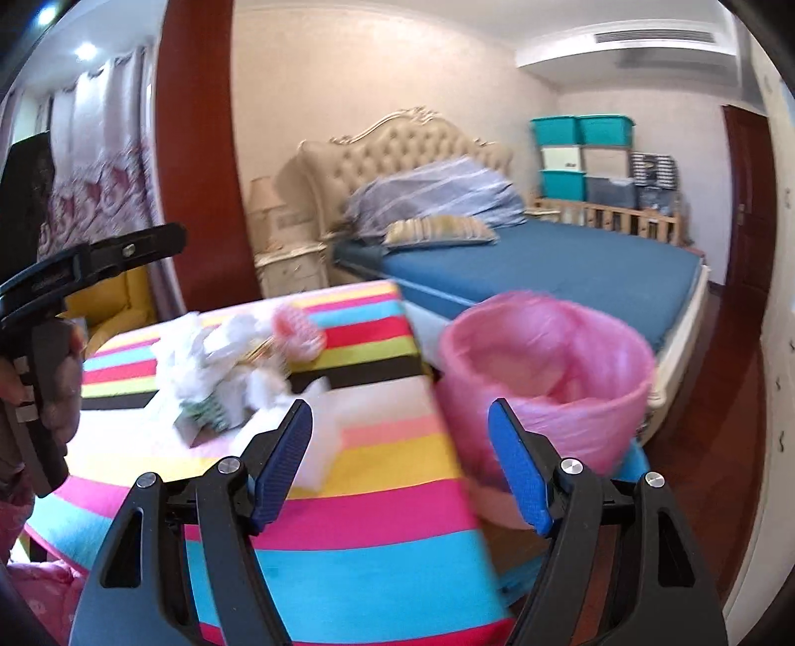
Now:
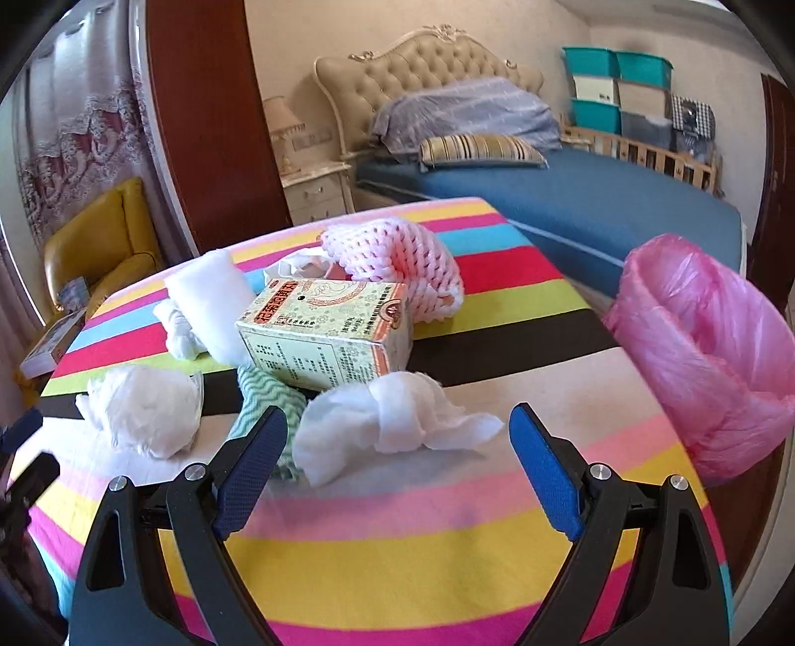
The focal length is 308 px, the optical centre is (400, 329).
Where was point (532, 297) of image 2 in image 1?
[375, 348]
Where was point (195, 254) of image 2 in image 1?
[182, 312]
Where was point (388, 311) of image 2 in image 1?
[261, 348]
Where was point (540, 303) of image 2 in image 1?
[377, 352]
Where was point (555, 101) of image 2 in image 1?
[524, 175]
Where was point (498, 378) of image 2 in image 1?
[325, 391]
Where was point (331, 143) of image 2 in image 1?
[312, 223]
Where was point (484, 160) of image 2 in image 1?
[438, 241]
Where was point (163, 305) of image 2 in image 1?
[159, 347]
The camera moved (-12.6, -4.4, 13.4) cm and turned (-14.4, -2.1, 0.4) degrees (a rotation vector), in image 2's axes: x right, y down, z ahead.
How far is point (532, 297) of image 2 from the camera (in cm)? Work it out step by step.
In image 1: (375, 348)
Lens distortion: too large to triangulate
Depth ≈ 23.7 cm
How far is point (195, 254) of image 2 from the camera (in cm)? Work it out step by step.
In image 1: (182, 312)
Lens distortion: too large to triangulate
Depth ≈ 136.4 cm
